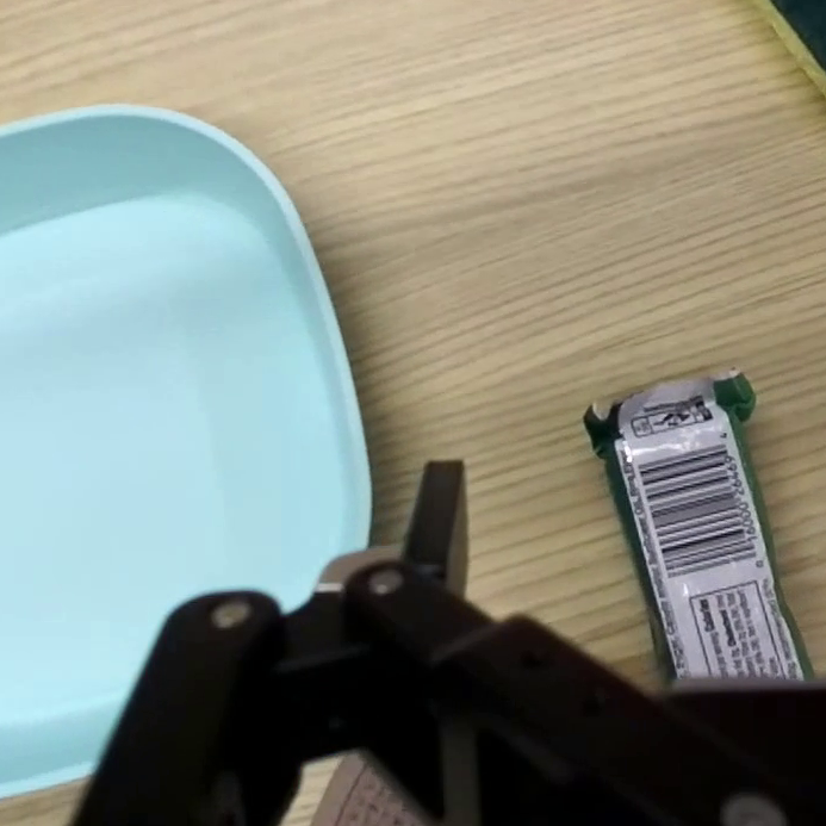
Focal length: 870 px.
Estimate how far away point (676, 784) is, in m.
0.07
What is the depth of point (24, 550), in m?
0.27
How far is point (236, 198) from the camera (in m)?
0.27
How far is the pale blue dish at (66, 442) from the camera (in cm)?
24.7
